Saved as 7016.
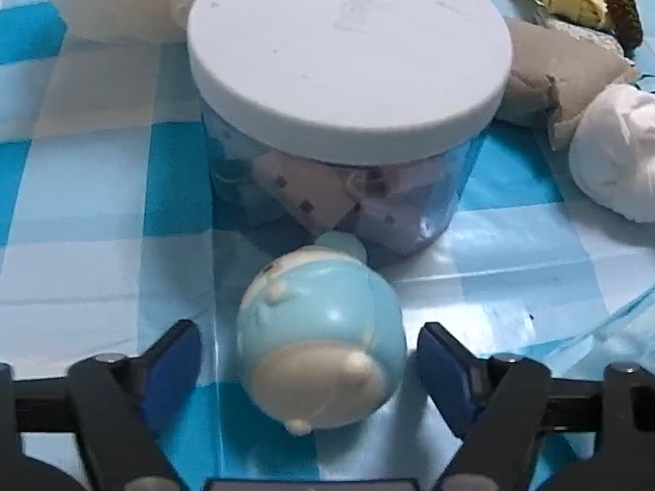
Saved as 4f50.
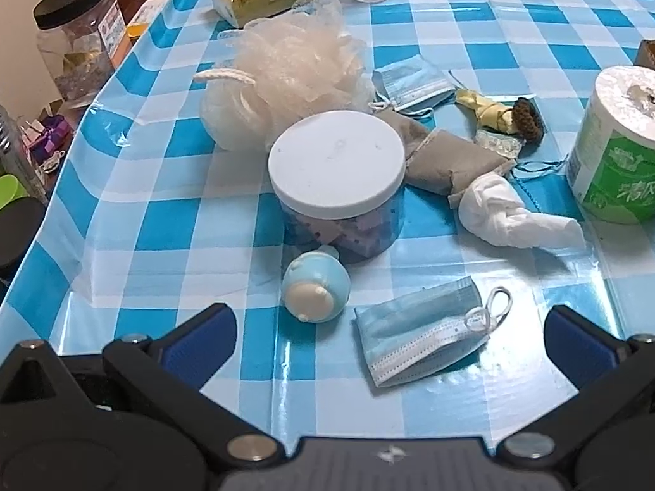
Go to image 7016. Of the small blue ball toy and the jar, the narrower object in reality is the small blue ball toy.
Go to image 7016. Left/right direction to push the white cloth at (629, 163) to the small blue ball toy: left.
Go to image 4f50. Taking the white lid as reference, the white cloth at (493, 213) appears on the right side in the photo.
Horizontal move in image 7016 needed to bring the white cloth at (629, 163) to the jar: left.
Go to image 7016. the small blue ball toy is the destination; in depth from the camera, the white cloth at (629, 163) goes closer
